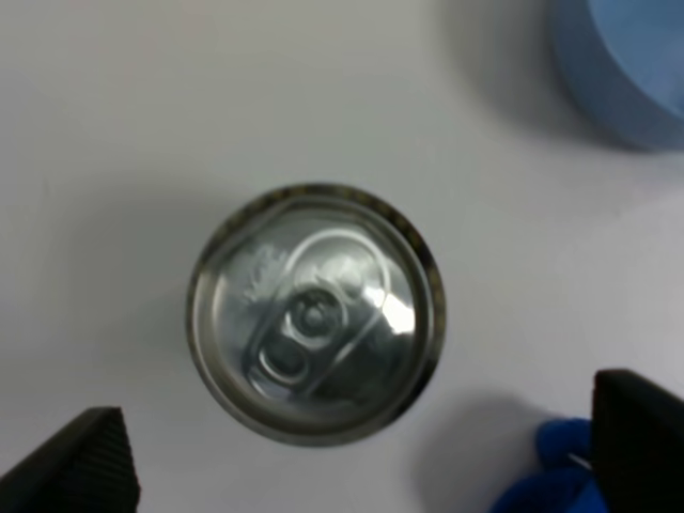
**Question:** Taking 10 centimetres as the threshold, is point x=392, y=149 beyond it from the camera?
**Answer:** Yes.

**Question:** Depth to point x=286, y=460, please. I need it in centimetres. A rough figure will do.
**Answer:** About 24 centimetres.

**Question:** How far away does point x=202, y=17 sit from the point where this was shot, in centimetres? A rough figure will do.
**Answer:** About 26 centimetres.

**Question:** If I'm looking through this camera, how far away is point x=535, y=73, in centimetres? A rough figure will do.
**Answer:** About 26 centimetres.

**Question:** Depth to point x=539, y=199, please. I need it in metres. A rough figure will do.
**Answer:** About 0.25 metres.

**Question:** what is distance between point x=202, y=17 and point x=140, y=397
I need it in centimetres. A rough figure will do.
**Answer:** About 15 centimetres.

